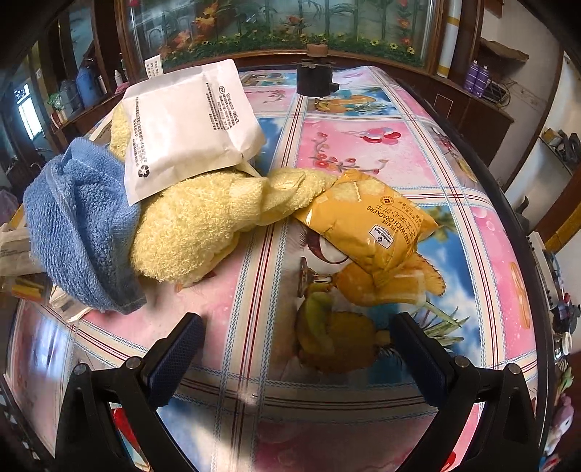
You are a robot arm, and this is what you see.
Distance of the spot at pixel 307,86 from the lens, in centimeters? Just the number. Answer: 28.3
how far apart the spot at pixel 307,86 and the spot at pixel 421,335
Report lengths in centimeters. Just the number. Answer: 35.8
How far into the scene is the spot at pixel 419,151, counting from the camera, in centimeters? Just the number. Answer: 18.6
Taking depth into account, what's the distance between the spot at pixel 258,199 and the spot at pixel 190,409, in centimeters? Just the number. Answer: 11.4
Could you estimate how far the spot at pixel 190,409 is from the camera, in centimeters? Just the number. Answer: 8.5
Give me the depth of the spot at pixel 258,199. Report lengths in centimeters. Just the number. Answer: 10.0
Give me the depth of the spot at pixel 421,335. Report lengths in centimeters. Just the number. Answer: 8.1
